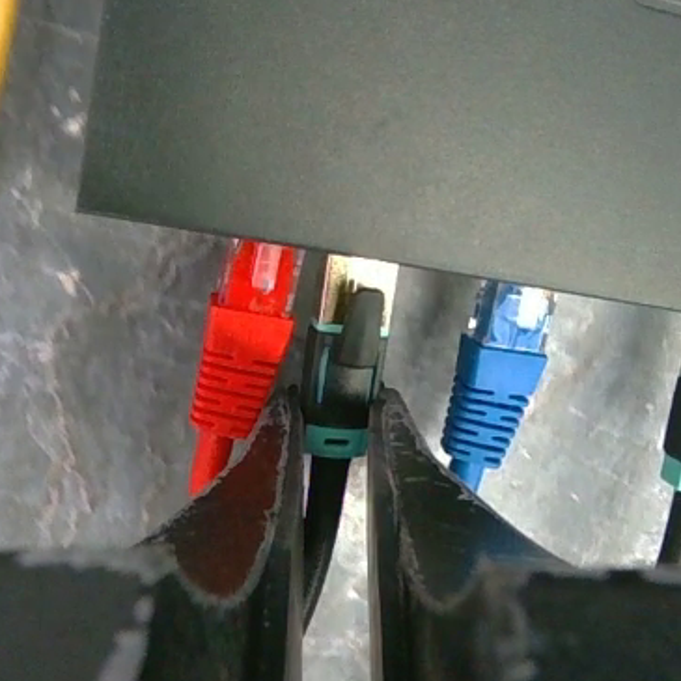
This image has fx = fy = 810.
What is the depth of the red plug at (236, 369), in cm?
13.0
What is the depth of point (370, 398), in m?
0.13
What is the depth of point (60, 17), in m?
0.13
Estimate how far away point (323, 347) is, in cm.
12.9
